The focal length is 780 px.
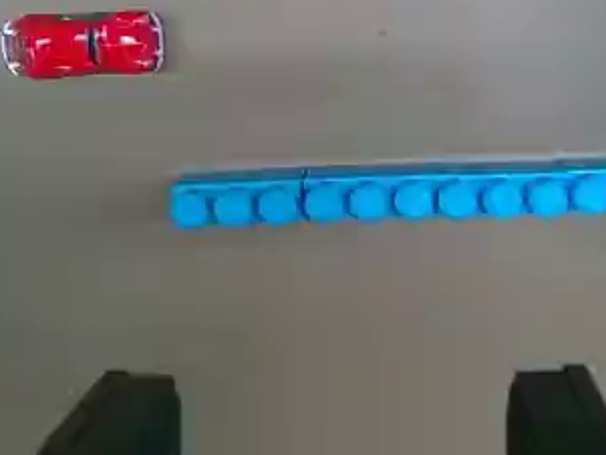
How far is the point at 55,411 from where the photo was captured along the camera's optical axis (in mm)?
690

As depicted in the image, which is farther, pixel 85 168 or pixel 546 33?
pixel 85 168

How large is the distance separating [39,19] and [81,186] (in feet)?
0.430

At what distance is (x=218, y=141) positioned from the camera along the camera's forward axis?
0.599m

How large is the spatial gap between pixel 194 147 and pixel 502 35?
246 millimetres

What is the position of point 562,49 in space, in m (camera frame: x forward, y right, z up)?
(0.545, 0.190, 0.131)

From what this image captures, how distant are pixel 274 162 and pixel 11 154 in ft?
0.665

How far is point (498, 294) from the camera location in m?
0.611

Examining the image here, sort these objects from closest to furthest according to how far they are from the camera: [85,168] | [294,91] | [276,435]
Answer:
[294,91] → [85,168] → [276,435]

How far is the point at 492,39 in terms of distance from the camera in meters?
0.549

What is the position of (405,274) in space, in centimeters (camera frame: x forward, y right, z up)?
(61.5, 8.2, -3.6)

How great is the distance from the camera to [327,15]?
55.9cm

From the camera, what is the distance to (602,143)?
563 mm

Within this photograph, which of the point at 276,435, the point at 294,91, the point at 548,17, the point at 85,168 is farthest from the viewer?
the point at 276,435

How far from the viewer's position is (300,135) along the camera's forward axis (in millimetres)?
590

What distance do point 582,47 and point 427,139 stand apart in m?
0.134

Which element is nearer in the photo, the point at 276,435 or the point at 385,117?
the point at 385,117

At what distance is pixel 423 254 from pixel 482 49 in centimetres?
16.5

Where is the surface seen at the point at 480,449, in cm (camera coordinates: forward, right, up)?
(65.5, 14.8, -18.3)

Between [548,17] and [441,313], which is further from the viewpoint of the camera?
[441,313]

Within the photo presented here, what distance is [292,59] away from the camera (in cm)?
57.2

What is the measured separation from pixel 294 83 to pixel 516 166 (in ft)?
0.578

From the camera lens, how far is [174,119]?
1.961 feet
